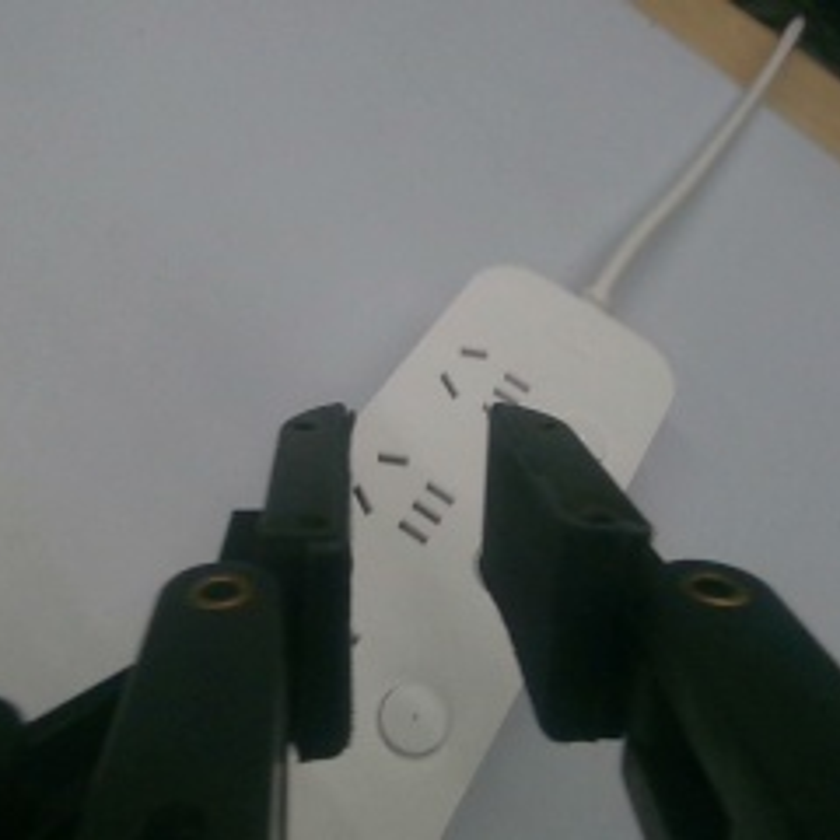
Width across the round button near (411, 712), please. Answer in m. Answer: 0.014 m
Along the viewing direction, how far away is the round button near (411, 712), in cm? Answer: 15.8 cm
